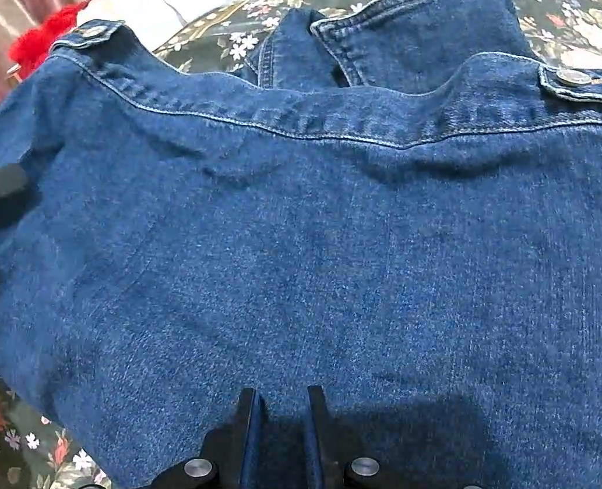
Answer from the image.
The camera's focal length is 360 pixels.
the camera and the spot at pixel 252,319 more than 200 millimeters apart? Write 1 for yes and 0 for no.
0
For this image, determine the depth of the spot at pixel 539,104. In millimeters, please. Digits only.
117
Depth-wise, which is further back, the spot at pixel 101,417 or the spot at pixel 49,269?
spot at pixel 49,269
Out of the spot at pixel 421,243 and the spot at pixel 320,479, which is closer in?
spot at pixel 320,479
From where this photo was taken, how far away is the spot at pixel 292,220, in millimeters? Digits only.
147
